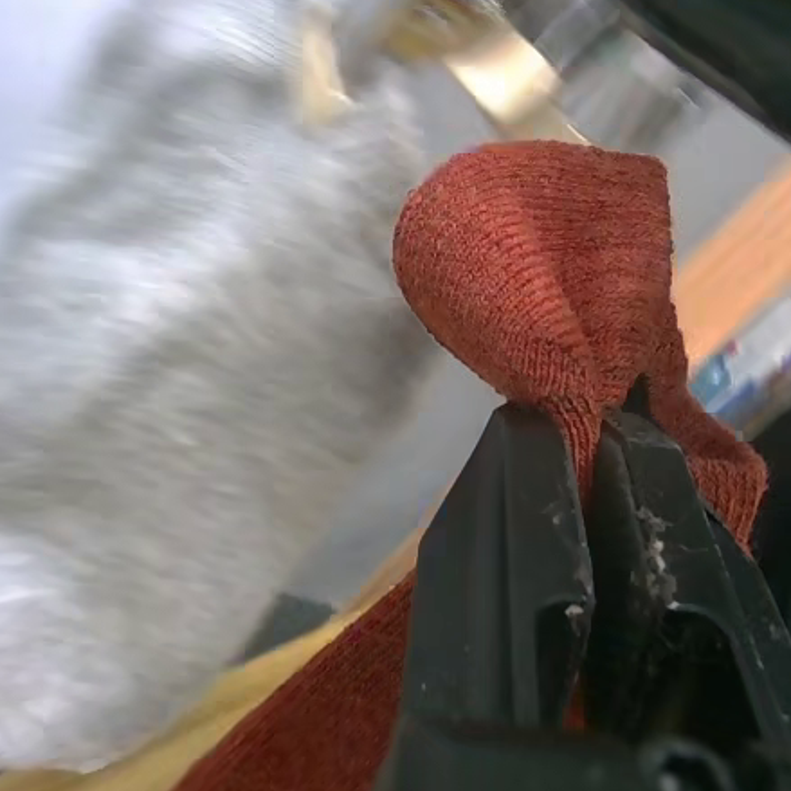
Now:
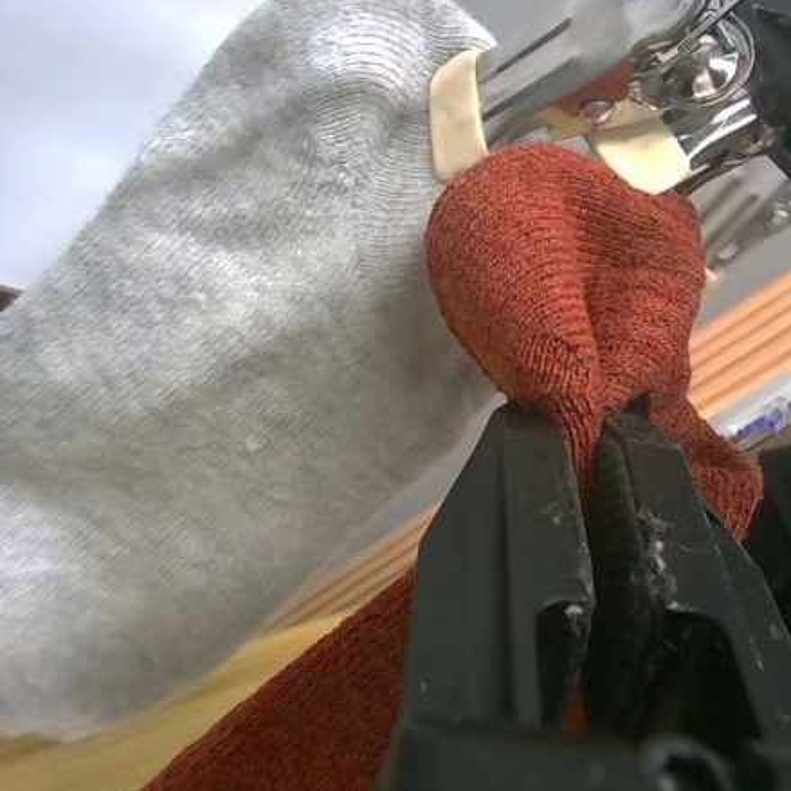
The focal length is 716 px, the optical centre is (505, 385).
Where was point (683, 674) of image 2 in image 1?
on the gripper
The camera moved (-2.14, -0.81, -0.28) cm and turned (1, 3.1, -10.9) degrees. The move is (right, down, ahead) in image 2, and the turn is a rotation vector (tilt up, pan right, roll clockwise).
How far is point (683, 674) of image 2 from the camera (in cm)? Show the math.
Match in image 1: it moves with the camera, so can't triangulate
Depth: about 6.4 cm
